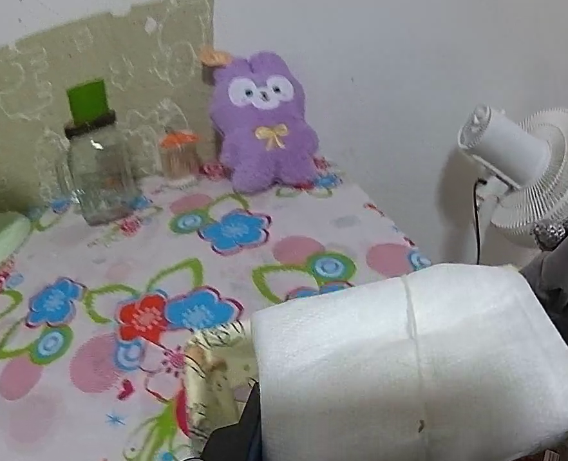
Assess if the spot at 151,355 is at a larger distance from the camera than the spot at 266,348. Yep.
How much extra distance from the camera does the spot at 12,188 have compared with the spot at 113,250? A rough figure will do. About 0.12 m.
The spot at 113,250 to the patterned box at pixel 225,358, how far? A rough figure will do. About 0.32 m.
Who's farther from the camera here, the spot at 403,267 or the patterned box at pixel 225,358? The spot at 403,267.
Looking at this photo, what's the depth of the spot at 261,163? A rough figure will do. About 0.52 m.
